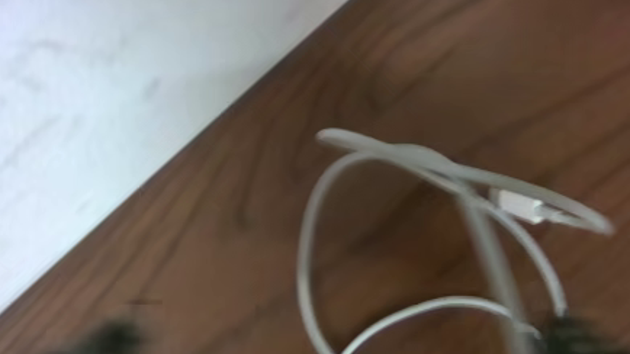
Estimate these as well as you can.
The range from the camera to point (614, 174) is 19 centimetres.
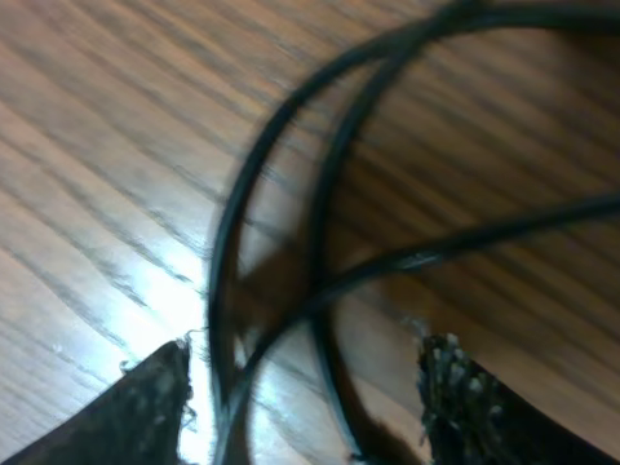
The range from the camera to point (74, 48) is 10 centimetres.
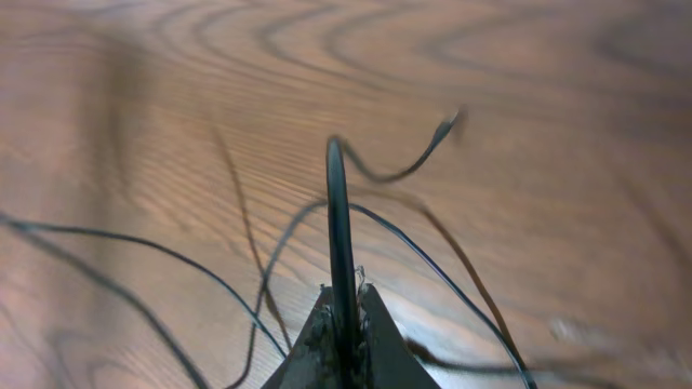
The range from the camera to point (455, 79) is 31 centimetres.
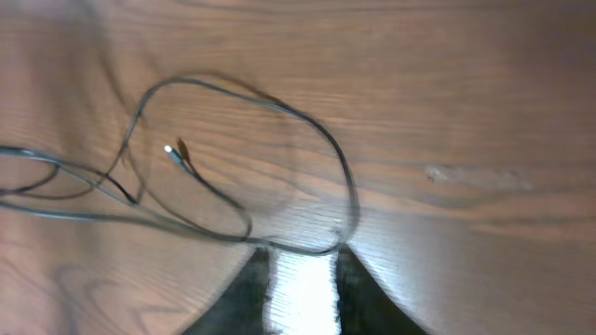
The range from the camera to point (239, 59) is 36 centimetres.
